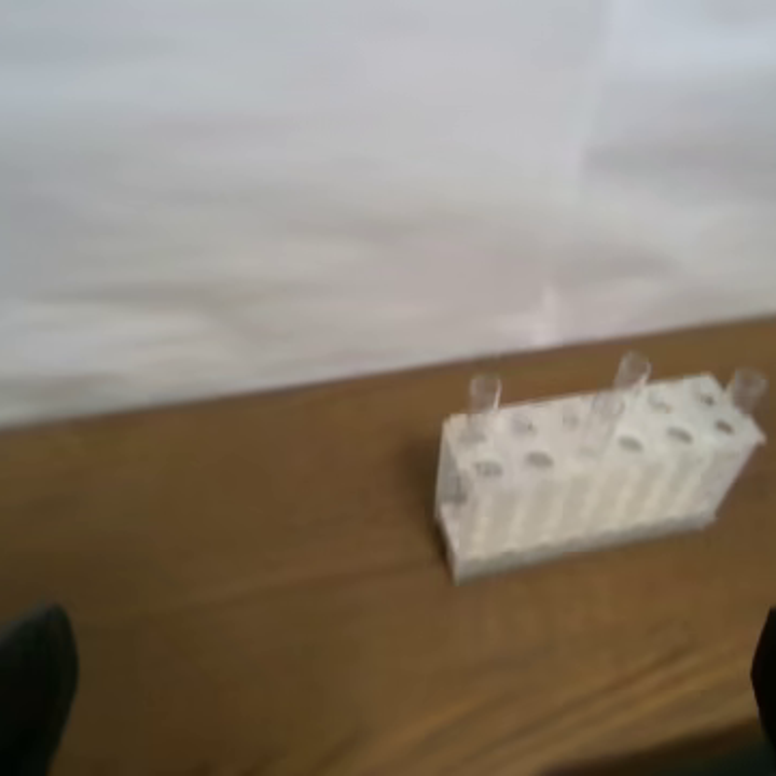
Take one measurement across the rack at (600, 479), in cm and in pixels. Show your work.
Actual size ≈ 19.1 cm
Opposite edges: (436, 486), (752, 415)
Apparent size = √((752 − 436)² + (486 − 415)²) = 324 px
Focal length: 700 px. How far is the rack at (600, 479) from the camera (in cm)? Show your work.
Distance = focal length × actual size ÷ apparent size = 700 × 19.1 ÷ 324 = 41.3 cm
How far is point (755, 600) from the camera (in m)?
0.427
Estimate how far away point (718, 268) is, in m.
0.572
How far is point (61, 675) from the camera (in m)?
0.095
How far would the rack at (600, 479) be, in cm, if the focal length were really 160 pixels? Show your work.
Distance = focal length × actual size ÷ apparent size = 160 × 19.1 ÷ 324 = 9.4 cm
